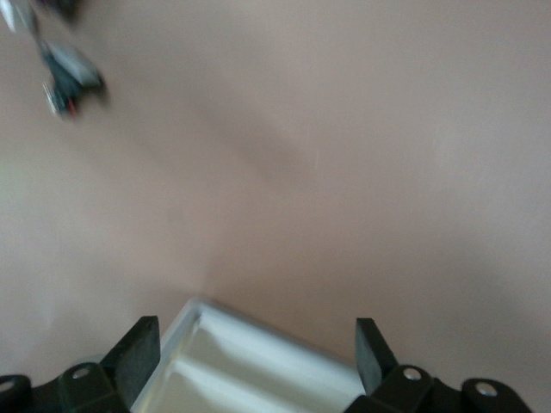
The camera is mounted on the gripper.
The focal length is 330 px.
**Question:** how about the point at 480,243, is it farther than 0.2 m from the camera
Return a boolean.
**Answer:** True

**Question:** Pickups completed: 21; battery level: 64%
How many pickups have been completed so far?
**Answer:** 21 pickups

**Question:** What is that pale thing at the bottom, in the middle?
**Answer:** A whitish tray or shallow container

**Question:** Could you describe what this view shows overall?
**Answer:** A plain pinkish-beige surface fills most of the view, with soft shadows across it. Two black gripper fingers reach in from the bottom, with part of a whitish, shallow tray-like object between them. A blurry dark and silvery object sits near the upper left corner.

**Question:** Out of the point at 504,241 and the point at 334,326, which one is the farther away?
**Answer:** The point at 334,326

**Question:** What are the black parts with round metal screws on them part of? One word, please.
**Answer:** Gripper

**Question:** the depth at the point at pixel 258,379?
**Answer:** 0.386 m

